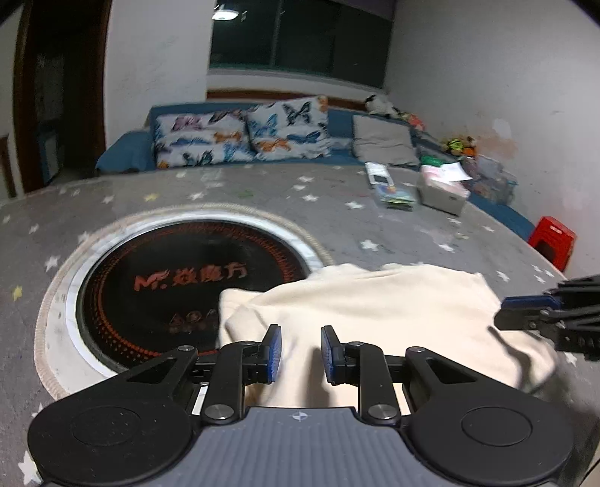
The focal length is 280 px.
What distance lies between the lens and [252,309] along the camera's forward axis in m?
0.201

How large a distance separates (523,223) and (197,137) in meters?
2.283

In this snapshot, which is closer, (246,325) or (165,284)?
(246,325)

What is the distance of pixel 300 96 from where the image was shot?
2307mm

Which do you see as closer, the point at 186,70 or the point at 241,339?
the point at 241,339

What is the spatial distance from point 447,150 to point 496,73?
90.2 centimetres

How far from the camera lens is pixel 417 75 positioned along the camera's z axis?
2402mm

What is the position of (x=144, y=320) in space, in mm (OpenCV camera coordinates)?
(-129, 62, 200)

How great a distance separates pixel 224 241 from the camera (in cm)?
31.3

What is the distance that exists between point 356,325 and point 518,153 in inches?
91.02

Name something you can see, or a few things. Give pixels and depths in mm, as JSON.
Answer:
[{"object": "cream garment", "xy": [374, 308], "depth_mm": 216}, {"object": "round black hob", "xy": [186, 285], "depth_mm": 244}]

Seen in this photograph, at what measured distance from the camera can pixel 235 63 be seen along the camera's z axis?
2268 millimetres

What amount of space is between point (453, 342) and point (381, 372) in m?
0.145

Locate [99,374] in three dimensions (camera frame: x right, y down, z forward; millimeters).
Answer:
(-146, 91, 147)

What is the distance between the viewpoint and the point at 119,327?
7.42 inches

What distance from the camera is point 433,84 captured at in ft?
7.375

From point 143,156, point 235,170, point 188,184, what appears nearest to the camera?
point 188,184

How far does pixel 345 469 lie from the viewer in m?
0.038
